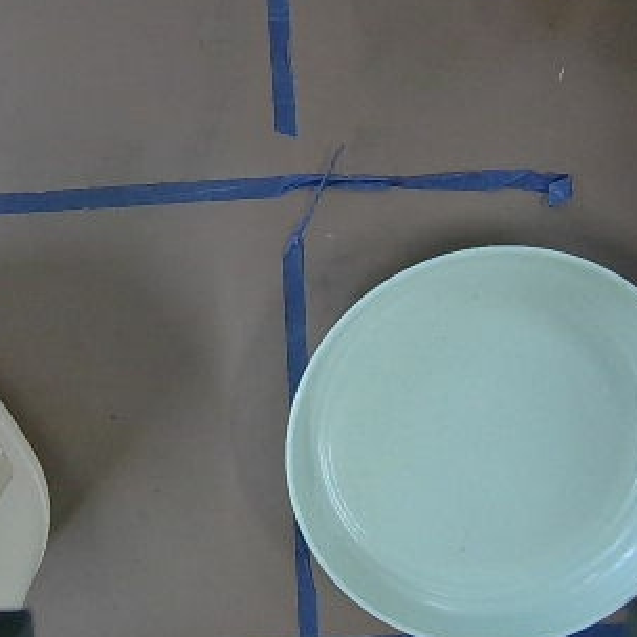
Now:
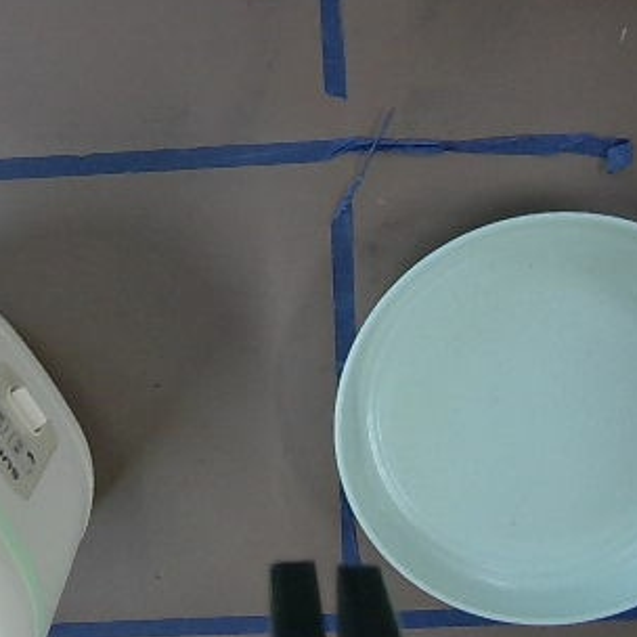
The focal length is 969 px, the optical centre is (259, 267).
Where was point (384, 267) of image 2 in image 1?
[334, 299]
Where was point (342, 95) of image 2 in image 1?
[292, 133]
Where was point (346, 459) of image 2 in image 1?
[298, 488]
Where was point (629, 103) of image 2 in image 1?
[568, 141]
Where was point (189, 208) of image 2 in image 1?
[144, 243]
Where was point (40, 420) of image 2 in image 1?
out of view
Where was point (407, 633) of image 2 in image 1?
out of view
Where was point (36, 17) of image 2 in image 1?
out of view
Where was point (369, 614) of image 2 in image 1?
on the gripper
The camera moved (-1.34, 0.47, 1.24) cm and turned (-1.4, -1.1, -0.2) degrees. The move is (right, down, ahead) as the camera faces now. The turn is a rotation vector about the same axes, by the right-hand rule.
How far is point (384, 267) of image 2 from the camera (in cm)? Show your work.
In image 1: (334, 299)
Lens distortion: small
Corrected for the turn = (334, 299) rotated by (1.4, 1.1, 0.2) degrees = (353, 276)
Disparity in x = 353 − 384 = -31 px
Pixels from centre = 353 − 259 = 94 px
Depth = (focal length × move right − pixels from centre × move ahead) ÷ disparity = (969 × (-1.34) − 94 × 1.24) ÷ (-31) = (-1298.46 − 116.56) ÷ (-31) = -1415.02 ÷ (-31) = 45.6 cm
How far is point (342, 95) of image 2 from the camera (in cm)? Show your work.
In image 1: (292, 133)
Lens distortion: small
Corrected for the turn = (292, 133) rotated by (1.4, 1.1, 0.2) degrees = (311, 109)
Disparity in x = 311 − 342 = -31 px
Pixels from centre = 311 − 259 = 52 px
Depth = (focal length × move right − pixels from centre × move ahead) ÷ disparity = (969 × (-1.34) − 52 × 1.24) ÷ (-31) = (-1298.46 − 64.48) ÷ (-31) = -1362.94 ÷ (-31) = 44.0 cm
